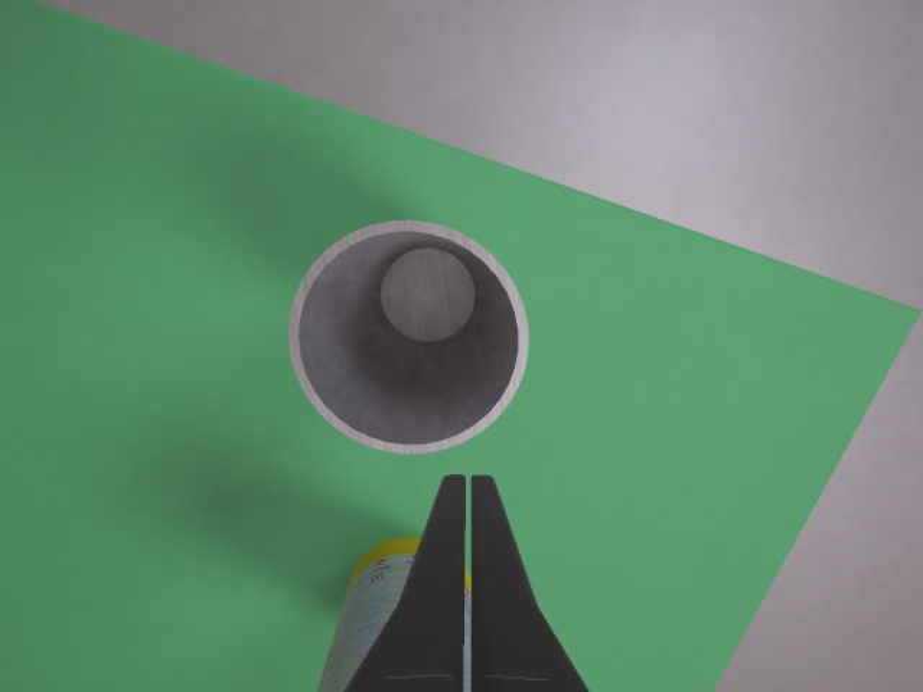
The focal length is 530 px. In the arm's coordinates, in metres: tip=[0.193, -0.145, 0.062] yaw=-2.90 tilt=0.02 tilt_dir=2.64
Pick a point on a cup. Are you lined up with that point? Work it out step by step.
Cup: pixel (408, 336)
Spot straight below the gripper: (465, 354)
Error right in the image ≈ -0.026 m
Error up in the image ≈ 0.000 m
Image right, in the arm's axes = (cos(yaw), sin(yaw)) = (cos(-2.90), sin(-2.90)) = (-0.971, -0.239)
Image up, in the arm's axes = (-sin(yaw), cos(yaw)) = (0.239, -0.971)
Move = error right × image right + error up × image up = -0.026 × (-0.971, -0.239) + 0.000 × (0.239, -0.971) = (0.025, 0.006) m
New position = tip + move = (0.193, -0.145) + (0.025, 0.006) = (0.218, -0.139) m
Length of the move = √(0.025² + 0.006²) = 0.026 m
Lined up (within 0.02 m)? 0.026 ≥ 0.02, so no
